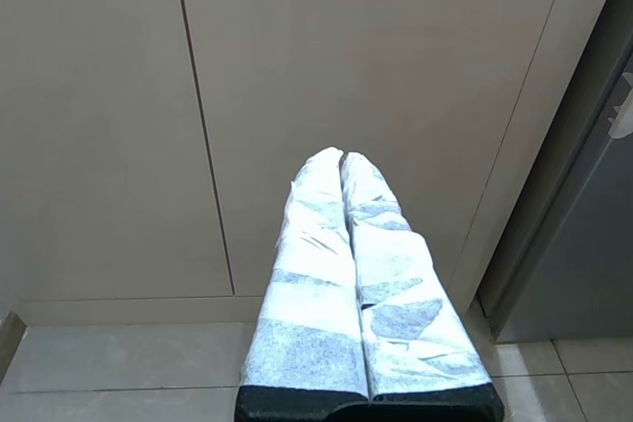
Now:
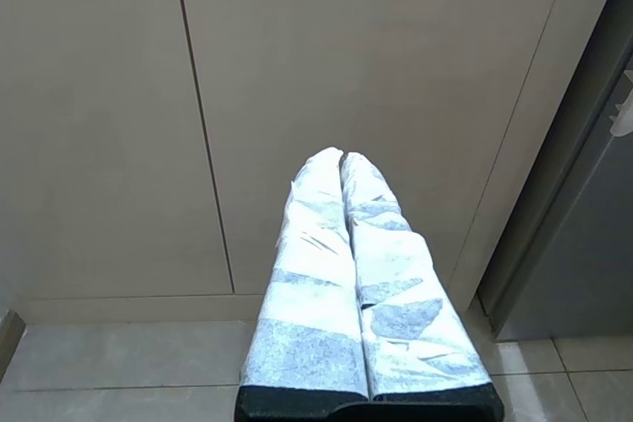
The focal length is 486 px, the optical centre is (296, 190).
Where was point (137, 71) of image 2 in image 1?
[137, 73]
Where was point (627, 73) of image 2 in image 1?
[625, 75]
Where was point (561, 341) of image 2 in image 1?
[561, 343]
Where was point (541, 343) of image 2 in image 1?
[541, 345]
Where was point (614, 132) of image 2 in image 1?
[612, 134]
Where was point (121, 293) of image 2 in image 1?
[121, 295]
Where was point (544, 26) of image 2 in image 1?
[542, 28]
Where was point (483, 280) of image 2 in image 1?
[483, 282]
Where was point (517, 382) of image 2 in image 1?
[517, 384]
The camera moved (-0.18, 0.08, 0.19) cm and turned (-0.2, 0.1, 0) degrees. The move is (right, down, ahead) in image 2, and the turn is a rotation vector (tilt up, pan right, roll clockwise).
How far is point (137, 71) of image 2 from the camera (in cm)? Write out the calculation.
In image 1: (137, 73)
Lens distortion: small
Without the rotation = (137, 73) rotated by (0.2, -0.1, 0) degrees = (136, 71)
Disparity in x = 136 − 137 = -1 px, too small to triangulate
Estimated depth ≈ 66.8 cm
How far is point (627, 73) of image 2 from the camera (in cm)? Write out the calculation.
In image 1: (625, 75)
Lens distortion: small
Without the rotation = (625, 75) rotated by (0.2, -0.1, 0) degrees = (624, 73)
Disparity in x = 624 − 627 = -3 px, too small to triangulate
Estimated depth ≈ 62.6 cm
